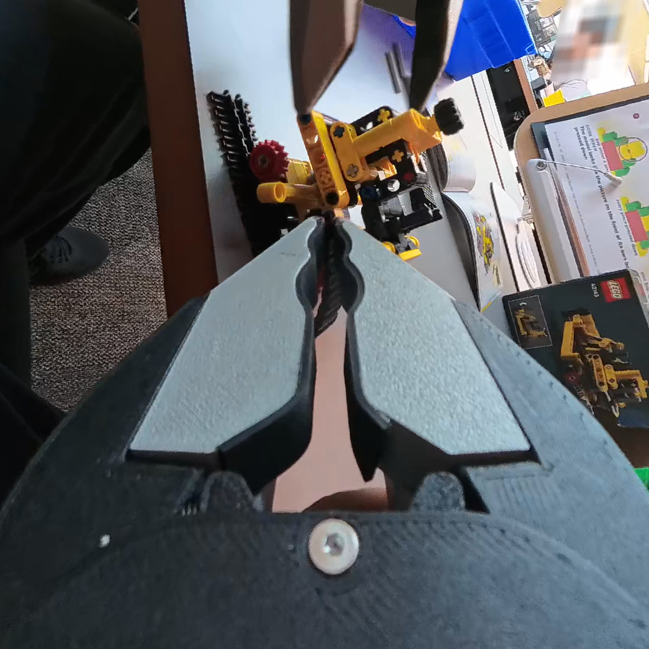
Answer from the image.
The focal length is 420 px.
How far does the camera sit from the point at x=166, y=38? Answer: 160 millimetres
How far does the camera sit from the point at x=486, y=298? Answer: 398 millimetres
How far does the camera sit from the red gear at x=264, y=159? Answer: 157 millimetres
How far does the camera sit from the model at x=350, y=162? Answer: 146 millimetres
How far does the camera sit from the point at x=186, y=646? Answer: 48 millimetres
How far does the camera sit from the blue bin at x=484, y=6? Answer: 366 millimetres
